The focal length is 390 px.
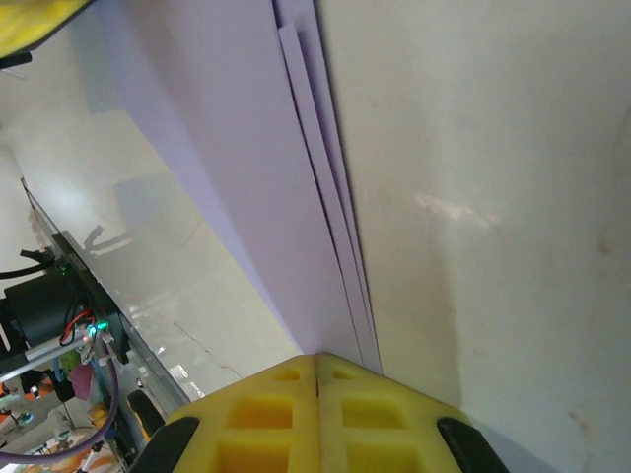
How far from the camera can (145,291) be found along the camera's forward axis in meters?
0.217

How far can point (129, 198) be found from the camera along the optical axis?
0.173m

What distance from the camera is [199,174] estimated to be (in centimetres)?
10.9

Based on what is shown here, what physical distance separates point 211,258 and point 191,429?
0.070 meters

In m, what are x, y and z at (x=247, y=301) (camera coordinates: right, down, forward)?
(-0.019, 0.019, 0.115)

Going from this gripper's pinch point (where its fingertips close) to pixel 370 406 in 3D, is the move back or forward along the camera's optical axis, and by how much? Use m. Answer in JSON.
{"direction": "back", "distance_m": 0.022}

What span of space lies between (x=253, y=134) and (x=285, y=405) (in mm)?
54

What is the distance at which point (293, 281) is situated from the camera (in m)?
0.091

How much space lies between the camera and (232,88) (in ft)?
0.268

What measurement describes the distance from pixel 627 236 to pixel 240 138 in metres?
0.071

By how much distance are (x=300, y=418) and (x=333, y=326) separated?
24 millimetres

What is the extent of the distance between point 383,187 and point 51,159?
0.335 metres

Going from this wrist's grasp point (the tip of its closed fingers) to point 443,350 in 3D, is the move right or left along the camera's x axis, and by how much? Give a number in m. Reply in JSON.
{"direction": "right", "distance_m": 0.020}

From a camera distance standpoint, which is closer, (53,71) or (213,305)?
(213,305)

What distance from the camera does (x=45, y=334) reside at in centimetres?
35.9

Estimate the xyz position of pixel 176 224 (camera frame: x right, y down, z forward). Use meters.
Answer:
(-0.049, -0.004, 0.138)

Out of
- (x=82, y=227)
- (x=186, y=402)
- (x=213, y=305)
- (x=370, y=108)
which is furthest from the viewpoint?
(x=82, y=227)

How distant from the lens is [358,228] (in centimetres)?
6.8

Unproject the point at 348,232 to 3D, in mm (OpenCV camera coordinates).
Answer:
(6, -1, 70)

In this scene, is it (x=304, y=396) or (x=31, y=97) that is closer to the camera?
(x=304, y=396)

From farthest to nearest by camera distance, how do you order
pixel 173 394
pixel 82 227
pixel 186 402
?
pixel 82 227 > pixel 173 394 > pixel 186 402

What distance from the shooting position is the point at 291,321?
99 millimetres

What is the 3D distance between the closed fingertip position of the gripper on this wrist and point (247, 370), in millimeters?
51

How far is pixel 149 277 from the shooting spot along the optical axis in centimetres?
19.8

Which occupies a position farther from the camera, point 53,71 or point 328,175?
point 53,71

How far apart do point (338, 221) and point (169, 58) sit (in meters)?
0.066

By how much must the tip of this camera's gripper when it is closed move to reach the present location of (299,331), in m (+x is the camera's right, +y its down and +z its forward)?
(-0.005, -0.010, 0.004)
